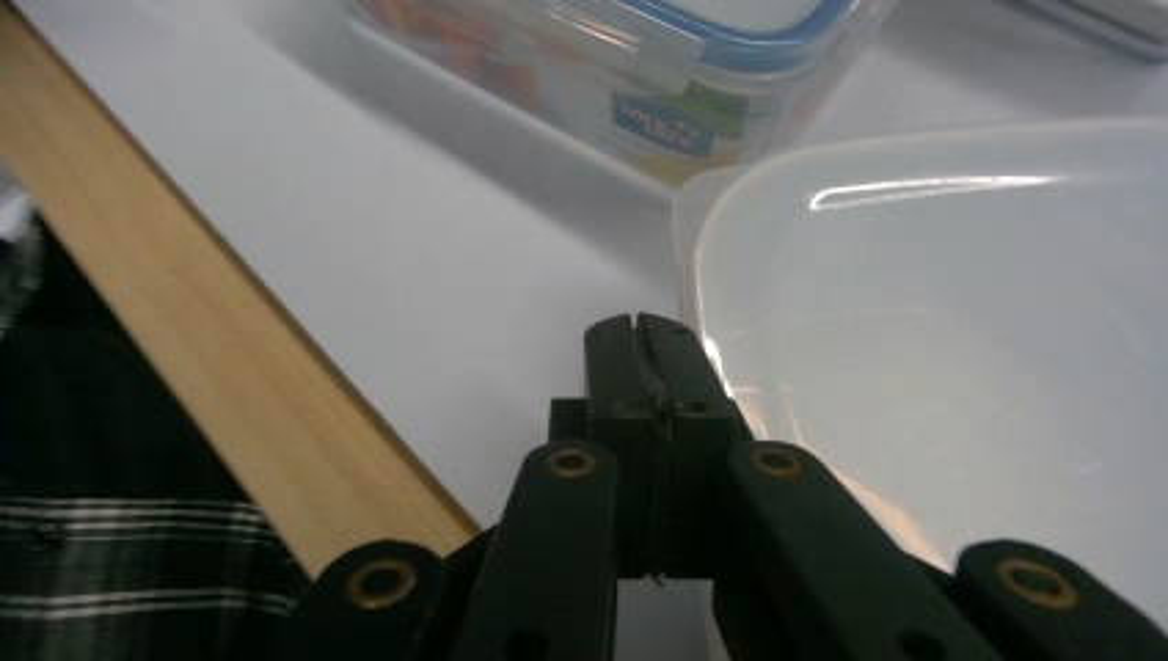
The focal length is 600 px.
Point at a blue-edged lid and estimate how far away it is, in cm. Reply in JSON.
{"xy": [761, 34], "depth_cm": 12.6}
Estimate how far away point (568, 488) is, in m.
0.07
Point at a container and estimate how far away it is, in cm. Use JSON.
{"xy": [684, 84], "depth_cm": 14.1}
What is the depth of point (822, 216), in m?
0.18
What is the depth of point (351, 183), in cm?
20.4
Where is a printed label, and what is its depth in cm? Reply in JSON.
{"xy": [645, 117], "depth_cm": 16.4}
